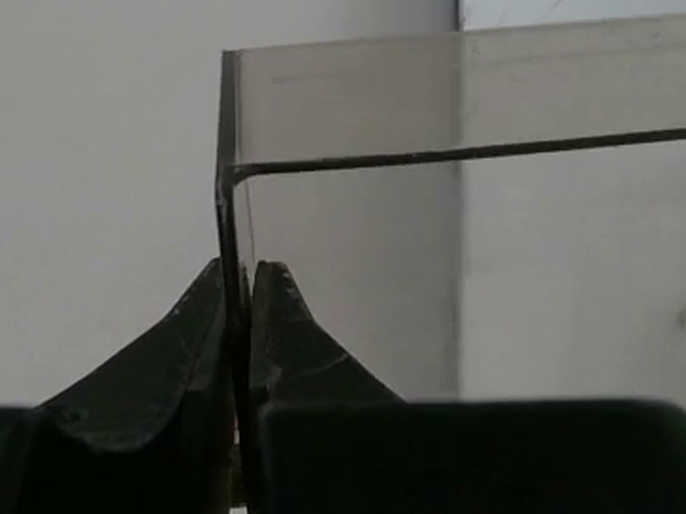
**Depth reading at the surface at <134, 317>? In millimetres, please.**
491 millimeters.

**Range to the surface at <279, 371>? In millimetres, please.**
88 millimeters.

**Which is further into the scene, the surface at <364, 14> or the surface at <29, 8>?**
The surface at <364, 14>.

